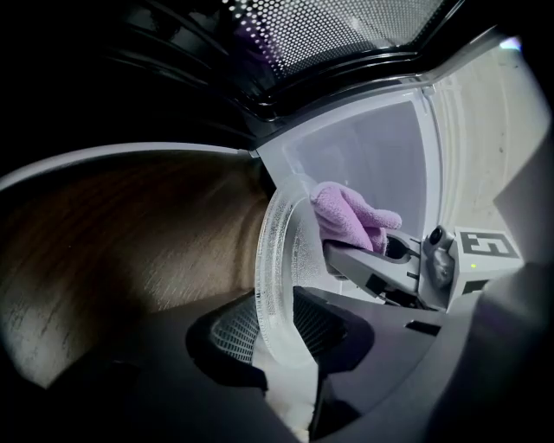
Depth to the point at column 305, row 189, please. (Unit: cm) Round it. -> It's roughly 15 centimetres from the lens.
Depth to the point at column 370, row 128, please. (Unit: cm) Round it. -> It's roughly 24 centimetres from the lens.
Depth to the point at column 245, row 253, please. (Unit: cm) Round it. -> It's roughly 12 centimetres from the lens.
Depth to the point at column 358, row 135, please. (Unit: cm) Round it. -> It's roughly 29 centimetres from the lens.
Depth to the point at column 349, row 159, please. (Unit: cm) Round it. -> It's roughly 35 centimetres from the lens.
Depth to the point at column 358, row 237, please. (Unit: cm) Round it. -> It's roughly 11 centimetres from the lens.
